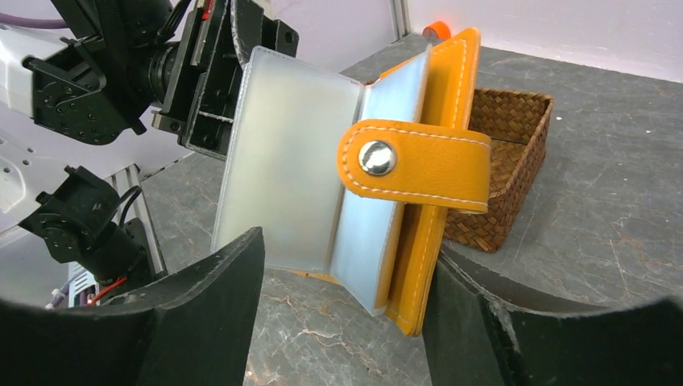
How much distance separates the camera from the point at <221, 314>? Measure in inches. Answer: That's 4 inches.
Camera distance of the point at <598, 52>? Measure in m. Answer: About 0.56 meters.
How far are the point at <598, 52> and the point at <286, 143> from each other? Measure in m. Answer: Best guess: 0.63 meters.
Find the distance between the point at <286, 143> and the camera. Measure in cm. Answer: Maybe 16 centimeters.
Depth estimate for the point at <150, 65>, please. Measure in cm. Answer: It's about 26 centimeters away.
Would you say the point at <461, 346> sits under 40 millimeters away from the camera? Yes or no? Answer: no
